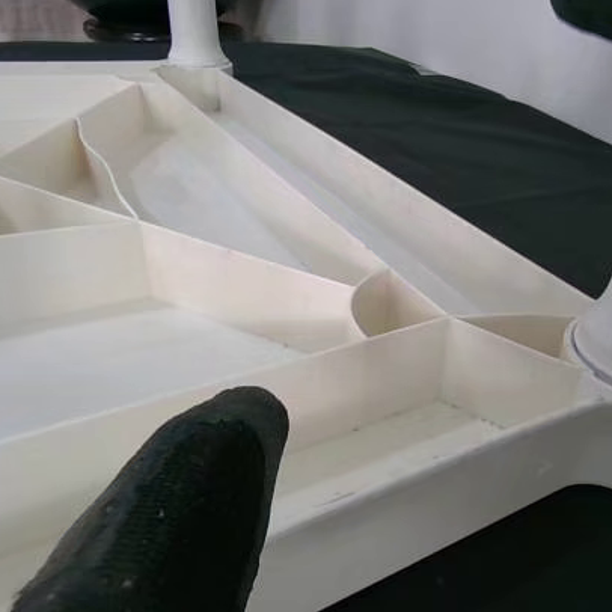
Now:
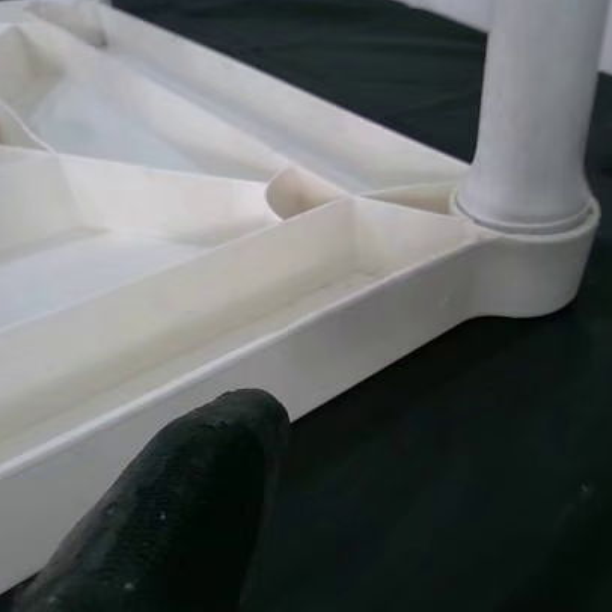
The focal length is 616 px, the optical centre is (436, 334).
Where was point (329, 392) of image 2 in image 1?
[393, 565]
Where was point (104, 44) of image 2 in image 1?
[218, 110]
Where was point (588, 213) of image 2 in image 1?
out of view
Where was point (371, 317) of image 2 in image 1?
[460, 480]
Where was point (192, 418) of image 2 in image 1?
on the gripper
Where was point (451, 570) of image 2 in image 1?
out of view
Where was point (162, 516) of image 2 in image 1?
on the gripper
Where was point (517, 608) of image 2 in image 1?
out of view
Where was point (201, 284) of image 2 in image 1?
hidden
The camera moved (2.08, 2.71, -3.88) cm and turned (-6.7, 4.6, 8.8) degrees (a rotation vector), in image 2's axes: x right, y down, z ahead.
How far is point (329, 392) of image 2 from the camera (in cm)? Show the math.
In image 1: (393, 565)
Lens distortion: small
Without the rotation = (393, 565) rotated by (6.7, -4.6, -8.8) degrees = (375, 495)
Parallax in y = 495 − 392 = 103 px
Pixels from centre = 495 − 334 = 161 px
Depth = (focal length × move down − pixels from centre × move ahead) ÷ parallax = (616 × 2.71 − 161 × (-3.88)) ÷ 103 = (1669.36 − (-624.68)) ÷ 103 = 2294.04 ÷ 103 = 22.3 cm
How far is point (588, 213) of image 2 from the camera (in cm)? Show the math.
In image 1: out of view, so can't triangulate
Depth by eye ≈ 26.0 cm
